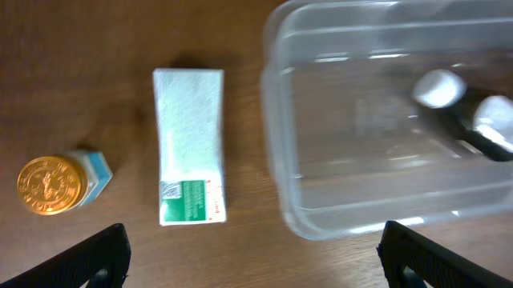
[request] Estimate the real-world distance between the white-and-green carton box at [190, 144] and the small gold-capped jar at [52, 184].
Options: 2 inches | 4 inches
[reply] 4 inches
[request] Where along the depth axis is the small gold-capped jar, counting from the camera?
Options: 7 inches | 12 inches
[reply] 7 inches
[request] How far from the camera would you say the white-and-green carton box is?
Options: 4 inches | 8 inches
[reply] 8 inches
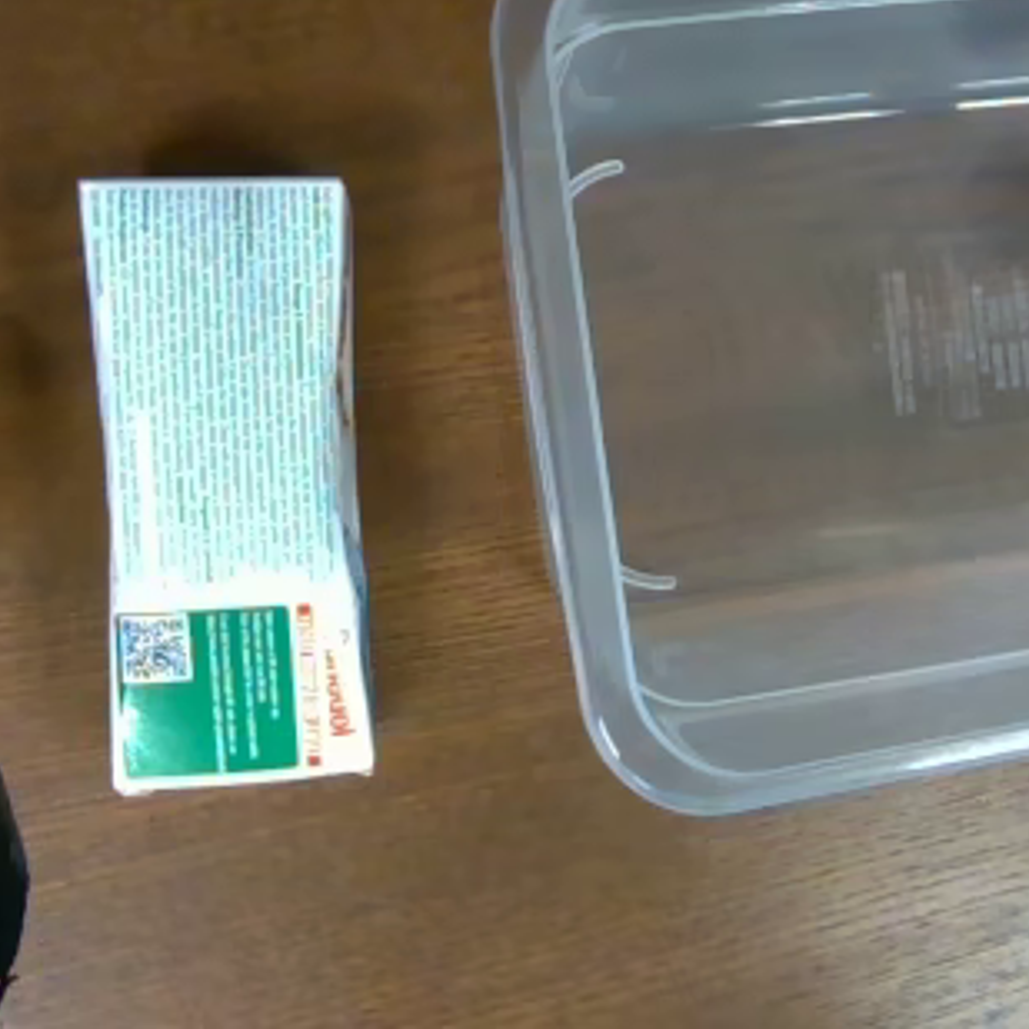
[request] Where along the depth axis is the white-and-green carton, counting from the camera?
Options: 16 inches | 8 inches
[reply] 8 inches
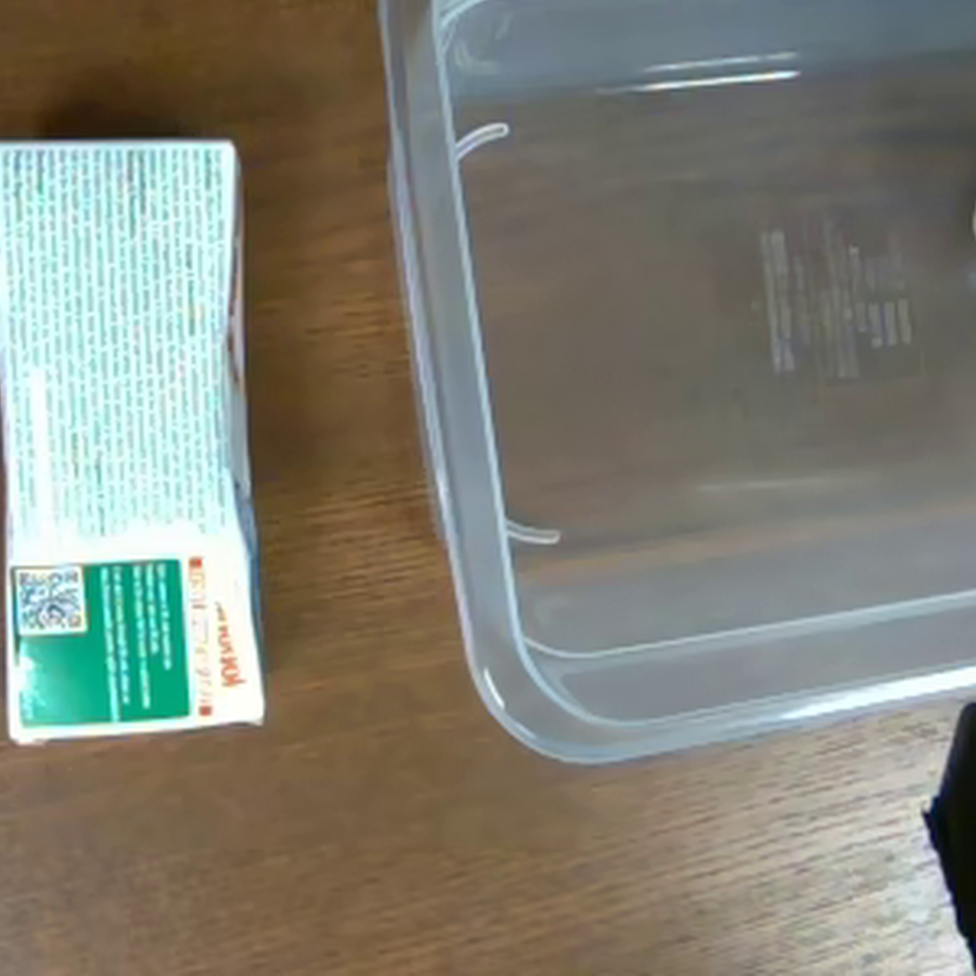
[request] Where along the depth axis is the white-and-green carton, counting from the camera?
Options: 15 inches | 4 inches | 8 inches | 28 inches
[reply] 8 inches
